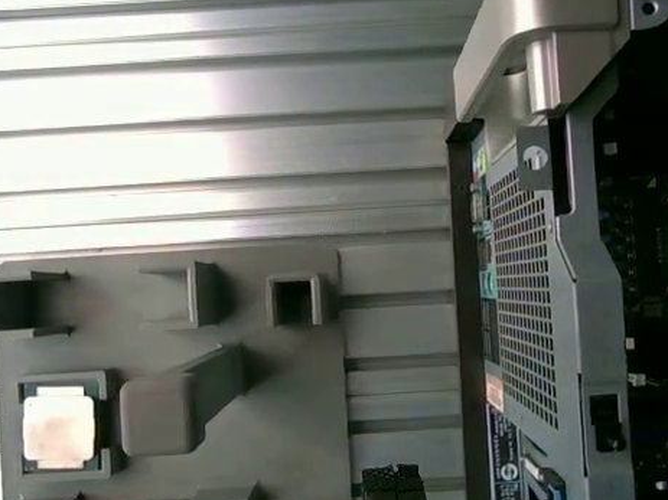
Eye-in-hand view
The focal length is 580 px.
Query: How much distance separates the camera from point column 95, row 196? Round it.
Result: 15in.
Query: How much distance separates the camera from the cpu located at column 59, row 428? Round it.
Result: 14in.
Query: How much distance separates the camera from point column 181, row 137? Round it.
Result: 15in.
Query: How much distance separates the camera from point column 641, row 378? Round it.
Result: 12in.
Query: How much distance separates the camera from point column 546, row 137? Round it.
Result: 8in.
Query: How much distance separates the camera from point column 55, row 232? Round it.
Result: 15in.
